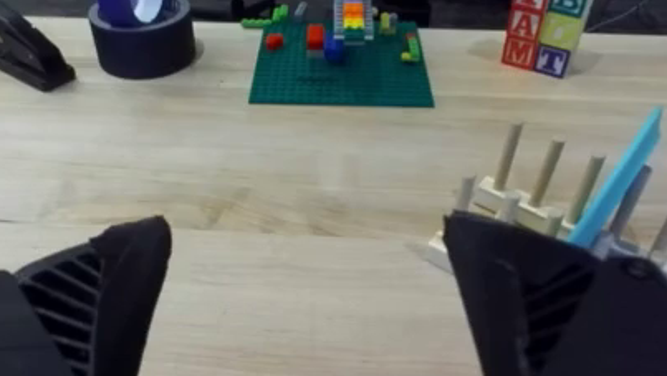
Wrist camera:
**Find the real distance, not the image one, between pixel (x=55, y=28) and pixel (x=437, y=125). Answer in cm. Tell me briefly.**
Pixel (x=55, y=28) and pixel (x=437, y=125) sit about 41.2 cm from each other.

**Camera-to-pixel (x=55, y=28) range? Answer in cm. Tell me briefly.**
The z-distance from the camera to pixel (x=55, y=28) is 62.0 cm.

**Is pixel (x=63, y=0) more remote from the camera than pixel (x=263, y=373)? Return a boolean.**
true

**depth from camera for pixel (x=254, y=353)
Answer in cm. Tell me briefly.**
The camera's distance to pixel (x=254, y=353) comes out to 33.0 cm.

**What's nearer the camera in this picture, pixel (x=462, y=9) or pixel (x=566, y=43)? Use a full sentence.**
Of pixel (x=462, y=9) and pixel (x=566, y=43), the shallower in depth is pixel (x=566, y=43).

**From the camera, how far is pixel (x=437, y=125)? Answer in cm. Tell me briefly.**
From the lens, pixel (x=437, y=125) is about 50.3 cm away.

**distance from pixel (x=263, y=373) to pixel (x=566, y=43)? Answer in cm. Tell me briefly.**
The 3D distance between pixel (x=263, y=373) and pixel (x=566, y=43) comes to 40.1 cm.

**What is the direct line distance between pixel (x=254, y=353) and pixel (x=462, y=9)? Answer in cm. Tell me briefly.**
The straight-line distance between pixel (x=254, y=353) and pixel (x=462, y=9) is 246.5 cm.

